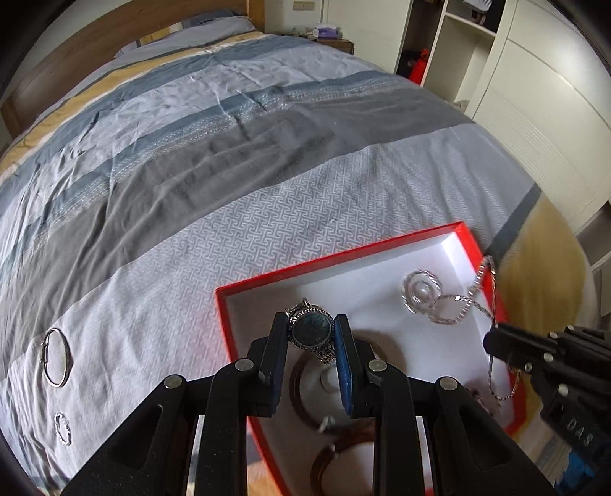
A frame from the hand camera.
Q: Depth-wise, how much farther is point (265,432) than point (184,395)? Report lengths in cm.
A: ~7.2 centimeters
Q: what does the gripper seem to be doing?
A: picking up or putting down a ring
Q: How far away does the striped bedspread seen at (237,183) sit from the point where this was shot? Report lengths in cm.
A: ~22.7 centimeters
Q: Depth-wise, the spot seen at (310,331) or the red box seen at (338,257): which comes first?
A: the spot seen at (310,331)
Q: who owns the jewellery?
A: i can't tell who owns it from a photo.
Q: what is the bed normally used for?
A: it's normally used for sleeping or resting on.
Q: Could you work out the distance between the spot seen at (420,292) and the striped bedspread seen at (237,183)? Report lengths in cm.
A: ~20.5 centimeters
